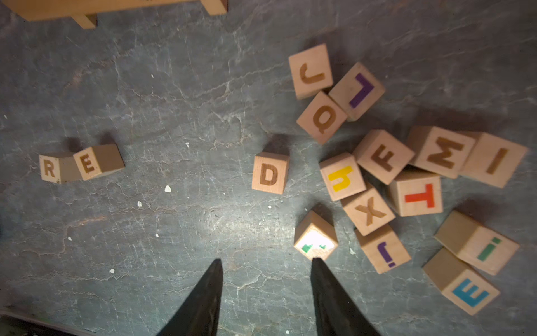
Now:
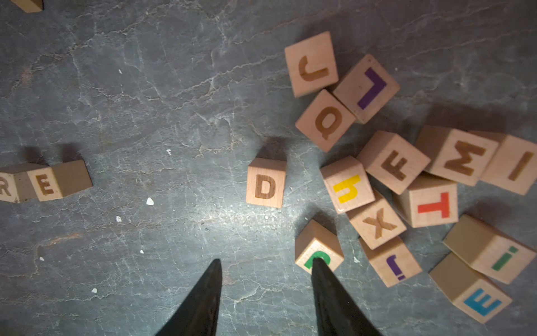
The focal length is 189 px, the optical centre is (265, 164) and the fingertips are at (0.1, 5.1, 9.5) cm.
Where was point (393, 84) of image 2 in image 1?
[379, 87]
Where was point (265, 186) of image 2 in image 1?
[268, 174]
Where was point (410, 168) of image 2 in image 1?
[396, 160]
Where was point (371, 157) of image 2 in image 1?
[362, 151]
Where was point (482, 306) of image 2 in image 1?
[470, 296]
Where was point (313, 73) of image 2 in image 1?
[311, 77]
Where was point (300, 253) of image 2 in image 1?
[299, 238]
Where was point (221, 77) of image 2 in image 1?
[235, 81]
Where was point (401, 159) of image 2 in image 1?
[388, 152]
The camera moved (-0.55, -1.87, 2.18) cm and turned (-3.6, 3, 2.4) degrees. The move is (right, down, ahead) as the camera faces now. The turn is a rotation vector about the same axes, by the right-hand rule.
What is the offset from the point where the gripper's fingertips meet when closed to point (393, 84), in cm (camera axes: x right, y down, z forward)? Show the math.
Match in image 1: (379, 87)
Lens distortion: small
Without the rotation = (379, 87) rotated by (3.6, -3, -2.4) degrees = (365, 71)
Parallax in x = 365 − 393 = -28 px
Pixels from centre = 365 − 265 = 100 px
Depth = (focal length × move right − pixels from centre × move ahead) / parallax = (189 × (-0.55) − 100 × 2.18) / (-28) = (-103.95 − 218) / (-28) = -321.95 / (-28) = 11.5 cm
Right of the camera ≈ 7.8 cm
Down from the camera ≈ -4.5 cm
From the fingertips = (right, down, depth) − fingertips = (7.8, -4.5, 11.5) − (0.1, 5.1, 9.5) = (7.7, -9.6, 2.0) cm
Would the fingertips close on that exact spot? no
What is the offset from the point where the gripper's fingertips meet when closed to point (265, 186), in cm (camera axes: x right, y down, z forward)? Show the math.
Match in image 1: (268, 174)
Lens distortion: small
Without the rotation = (268, 174) rotated by (3.6, -3, -2.4) degrees = (258, 162)
Parallax in y = 162 − 186 = -24 px
Pixels from centre = 162 − 164 = -2 px
Depth = (focal length × move down − pixels from centre × move ahead) / parallax = (189 × (-1.87) − (-2) × 2.18) / (-24) = (-353.43 − (-4.36)) / (-24) = -349.07 / (-24) = 14.5 cm
Right of the camera = (x − centre x) × depth / focal length = (265 − 265) × 14.5 / 189 = 0.0 cm
Down from the camera = (y − centre y) × depth / focal length = (186 − 164) × 14.5 / 189 = 1.7 cm
From the fingertips = (right, down, depth) − fingertips = (0.0, 1.7, 14.5) − (0.1, 5.1, 9.5) = (-0.1, -3.4, 5.0) cm
Would the fingertips close on that exact spot? no
